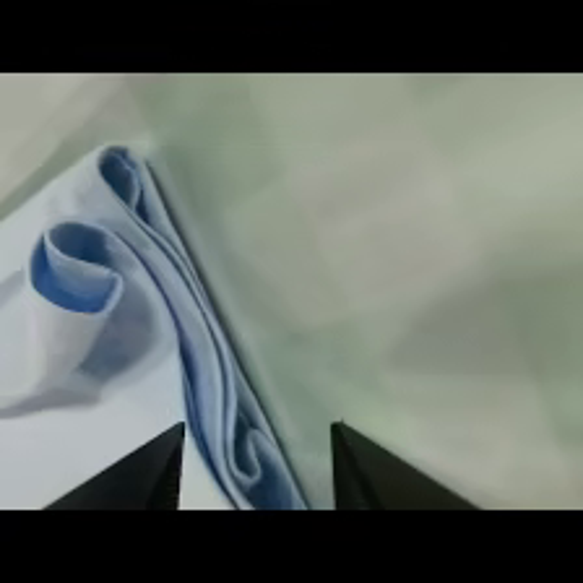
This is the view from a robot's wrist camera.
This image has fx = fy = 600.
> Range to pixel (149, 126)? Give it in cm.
19.4
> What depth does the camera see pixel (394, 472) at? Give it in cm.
15.2
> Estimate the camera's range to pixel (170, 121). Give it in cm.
18.7
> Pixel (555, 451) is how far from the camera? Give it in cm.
15.1
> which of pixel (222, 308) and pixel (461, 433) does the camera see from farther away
pixel (222, 308)
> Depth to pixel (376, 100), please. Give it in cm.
14.4
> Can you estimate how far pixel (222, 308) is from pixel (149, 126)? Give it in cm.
6.5
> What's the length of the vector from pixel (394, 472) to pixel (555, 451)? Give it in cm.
4.1
